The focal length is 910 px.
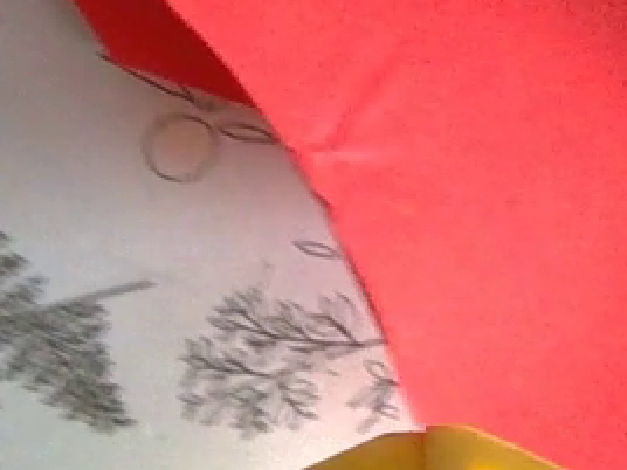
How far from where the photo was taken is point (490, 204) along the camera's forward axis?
0.400 ft

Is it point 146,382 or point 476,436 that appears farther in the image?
point 146,382

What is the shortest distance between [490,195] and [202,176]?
0.04m

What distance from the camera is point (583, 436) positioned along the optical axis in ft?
0.43

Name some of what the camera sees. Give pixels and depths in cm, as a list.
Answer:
- paper [473,50]: 11.9 cm

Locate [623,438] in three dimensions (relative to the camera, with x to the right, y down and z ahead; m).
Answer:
(0.046, 0.030, 0.134)

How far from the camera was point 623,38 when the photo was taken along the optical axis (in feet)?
0.43

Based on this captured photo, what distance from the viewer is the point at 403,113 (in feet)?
0.38

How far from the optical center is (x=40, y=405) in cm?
10.6

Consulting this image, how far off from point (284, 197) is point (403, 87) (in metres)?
0.02

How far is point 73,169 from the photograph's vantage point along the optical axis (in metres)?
0.11

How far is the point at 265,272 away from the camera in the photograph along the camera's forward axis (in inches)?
4.53

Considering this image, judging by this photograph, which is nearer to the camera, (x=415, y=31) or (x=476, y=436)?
(x=476, y=436)

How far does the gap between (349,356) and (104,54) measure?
0.05m

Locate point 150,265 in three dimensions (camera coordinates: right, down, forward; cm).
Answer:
(-1.9, 0.3, 11.0)

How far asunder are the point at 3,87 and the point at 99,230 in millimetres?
19

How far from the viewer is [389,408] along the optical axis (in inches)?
4.84
